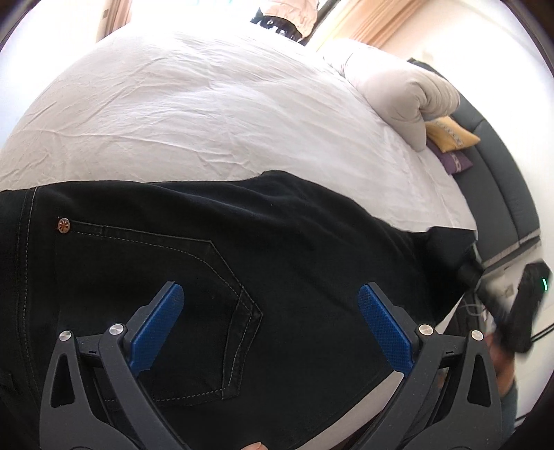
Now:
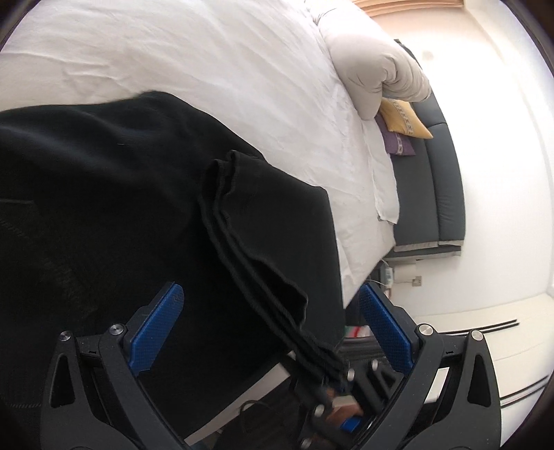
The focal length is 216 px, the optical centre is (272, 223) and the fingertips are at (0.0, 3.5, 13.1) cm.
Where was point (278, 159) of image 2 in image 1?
[364, 205]
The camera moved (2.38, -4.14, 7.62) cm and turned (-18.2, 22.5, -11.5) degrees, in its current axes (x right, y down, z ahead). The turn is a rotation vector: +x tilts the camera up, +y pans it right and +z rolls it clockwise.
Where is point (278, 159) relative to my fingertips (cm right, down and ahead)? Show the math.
Match in image 1: (364, 205)
Lens distortion: too large to triangulate
Estimated depth ≈ 31.6 cm
Right of the camera ≈ 1.0 cm
Down from the camera ≈ -9.7 cm
From the fingertips = (right, down, depth) - fingertips = (1.0, -9.7, 31.6) - (0.0, 3.5, 13.1) = (1.0, -13.2, 18.5) cm
Between the fingers? no
